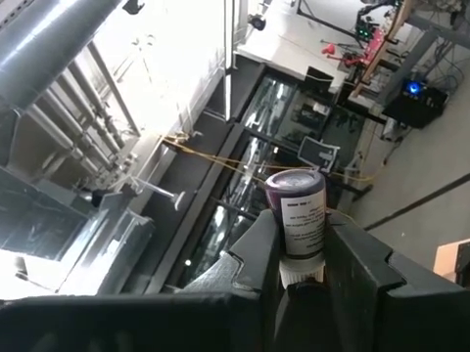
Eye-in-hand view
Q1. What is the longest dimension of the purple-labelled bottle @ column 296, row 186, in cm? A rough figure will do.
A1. 3 cm.

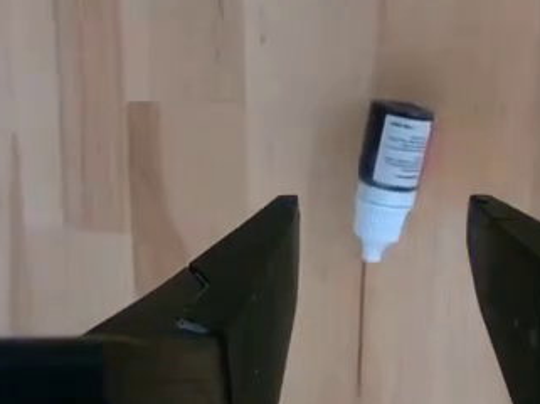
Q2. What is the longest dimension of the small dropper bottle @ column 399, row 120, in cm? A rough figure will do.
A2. 5 cm.

